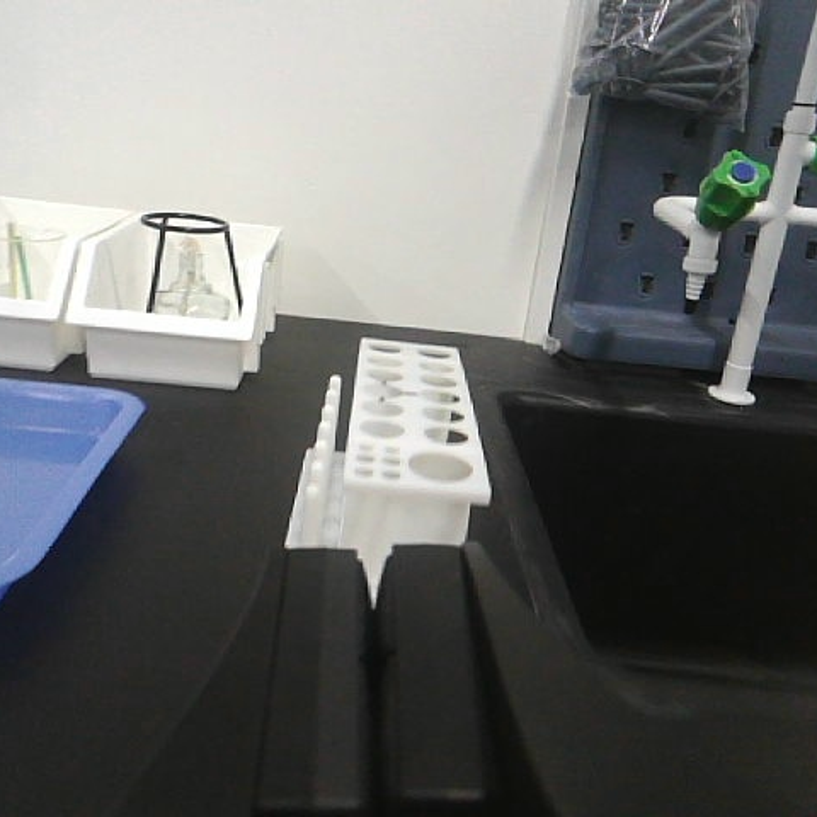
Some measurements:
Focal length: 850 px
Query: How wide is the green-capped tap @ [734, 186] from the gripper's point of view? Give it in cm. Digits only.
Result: 3.9
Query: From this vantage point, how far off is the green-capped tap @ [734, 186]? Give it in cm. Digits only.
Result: 60.2
